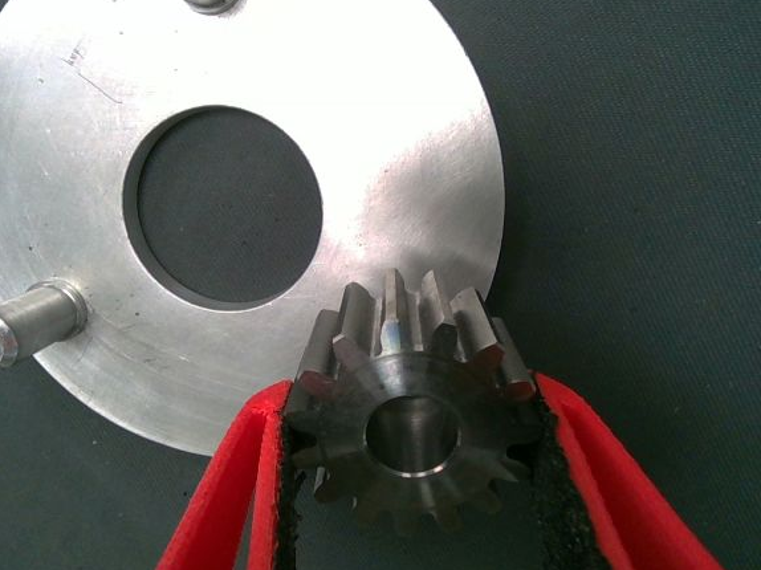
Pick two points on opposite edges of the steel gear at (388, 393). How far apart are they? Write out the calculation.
True size ≈ 3.9 cm
Opposite edges: (300, 366), (536, 439)
Size in the image = √((536 − 300)² + (439 − 366)²) = 247 px
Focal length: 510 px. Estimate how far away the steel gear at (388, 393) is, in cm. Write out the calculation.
Depth = focal length × true size ÷ size in the image = 510 × 3.9 ÷ 247 = 8.1 cm
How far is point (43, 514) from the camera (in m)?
0.16
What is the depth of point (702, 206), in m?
0.12
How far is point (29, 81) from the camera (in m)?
0.12
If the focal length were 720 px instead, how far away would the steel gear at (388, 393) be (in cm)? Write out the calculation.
Depth = focal length × true size ÷ size in the image = 720 × 3.9 ÷ 247 = 11.4 cm
